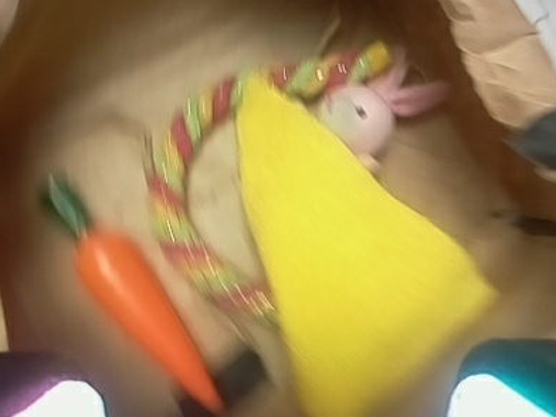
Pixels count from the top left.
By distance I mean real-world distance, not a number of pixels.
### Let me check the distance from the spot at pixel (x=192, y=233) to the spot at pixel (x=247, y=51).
Approximately 10.3 cm.

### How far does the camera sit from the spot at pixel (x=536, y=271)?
Approximately 19.4 cm.

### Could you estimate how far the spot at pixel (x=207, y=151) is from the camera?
Approximately 24.9 cm.

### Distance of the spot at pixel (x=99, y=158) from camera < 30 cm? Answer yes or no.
Yes.

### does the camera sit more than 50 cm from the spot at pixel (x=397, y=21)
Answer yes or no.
No.

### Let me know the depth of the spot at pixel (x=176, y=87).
Approximately 24.9 cm.

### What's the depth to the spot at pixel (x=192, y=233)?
Approximately 22.6 cm.

